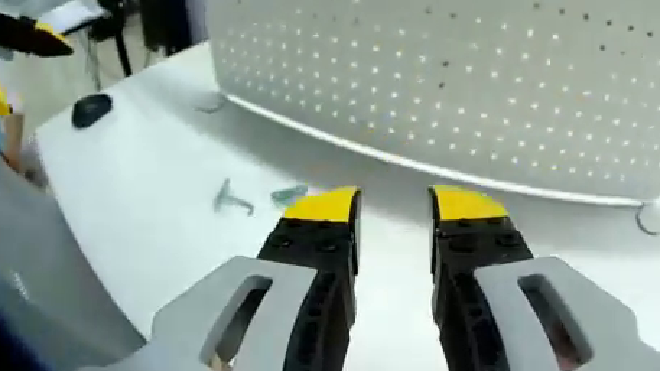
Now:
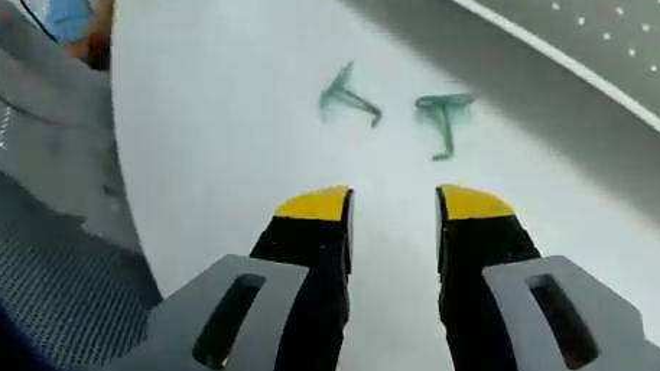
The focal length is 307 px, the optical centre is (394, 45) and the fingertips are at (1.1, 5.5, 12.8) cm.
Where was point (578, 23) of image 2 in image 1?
[392, 132]
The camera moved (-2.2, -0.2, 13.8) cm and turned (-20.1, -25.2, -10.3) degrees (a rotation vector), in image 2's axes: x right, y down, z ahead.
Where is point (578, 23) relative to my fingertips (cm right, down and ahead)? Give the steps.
In image 1: (392, 132)
Lens distortion: too large to triangulate
Depth by eye: about 22.1 cm
Right of the camera: about 15.2 cm
Down from the camera: about -1.8 cm
From the fingertips = (right, down, depth) - fingertips = (15.2, -1.8, 22.1) - (1.1, 5.5, 12.8) = (14.1, -7.3, 9.3) cm
Would closing now pinch that exact spot? no
